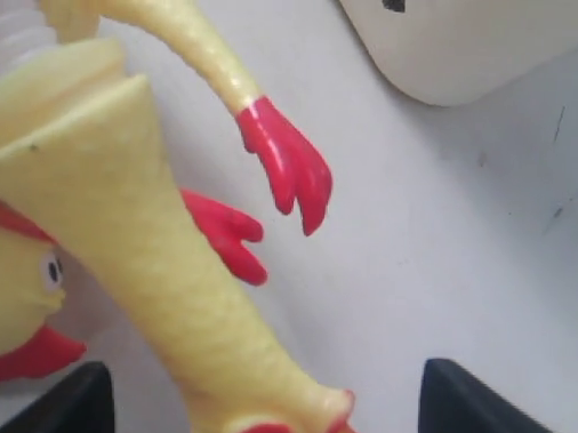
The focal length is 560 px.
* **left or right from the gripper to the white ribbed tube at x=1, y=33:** Left
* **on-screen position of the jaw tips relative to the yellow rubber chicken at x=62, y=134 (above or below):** Below
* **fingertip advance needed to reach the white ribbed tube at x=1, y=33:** 1.0 cm
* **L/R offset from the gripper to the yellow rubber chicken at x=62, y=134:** Left by 3.7 cm
